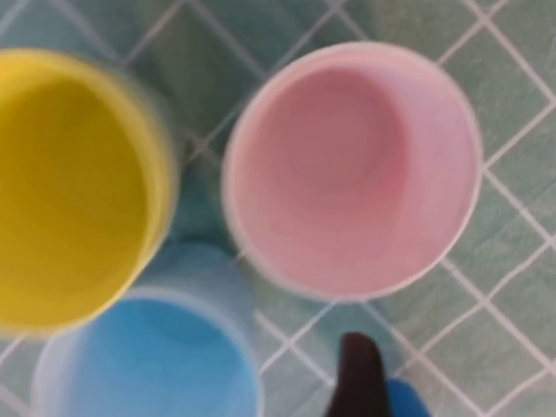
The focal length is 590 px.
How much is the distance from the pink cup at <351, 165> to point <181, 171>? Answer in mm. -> 77 millimeters.
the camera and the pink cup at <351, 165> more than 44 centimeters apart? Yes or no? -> No.
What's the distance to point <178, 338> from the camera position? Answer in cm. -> 27.8 centimeters.
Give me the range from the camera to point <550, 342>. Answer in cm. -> 30.2 centimeters.
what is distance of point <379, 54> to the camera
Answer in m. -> 0.217 meters.
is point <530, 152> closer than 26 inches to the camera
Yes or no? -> Yes.
